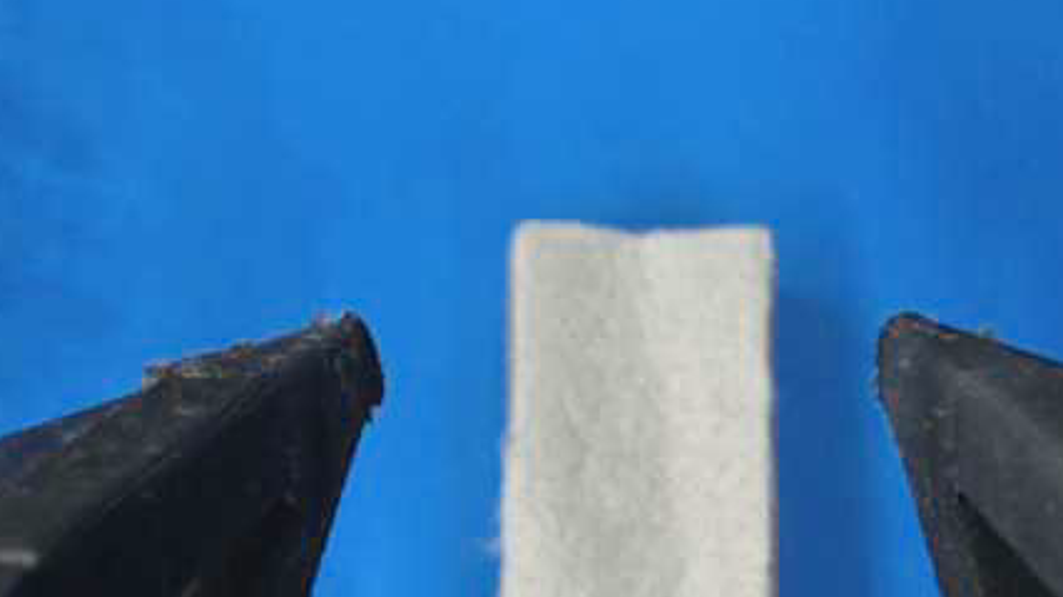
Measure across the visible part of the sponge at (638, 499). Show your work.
Real span ≈ 5.4 cm
Edges: (504, 499), (772, 499)
Span in the image = 772 - 504 = 268 px
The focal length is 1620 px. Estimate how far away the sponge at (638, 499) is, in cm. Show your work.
Distance = focal length × real span / span in the image = 1620 × 5.4 / 268 = 32.6 cm
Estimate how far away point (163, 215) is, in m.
0.365
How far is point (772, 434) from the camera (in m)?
0.333
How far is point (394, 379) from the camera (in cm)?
35.1
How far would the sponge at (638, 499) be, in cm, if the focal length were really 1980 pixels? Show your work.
Distance = focal length × real span / span in the image = 1980 × 5.4 / 268 = 39.9 cm
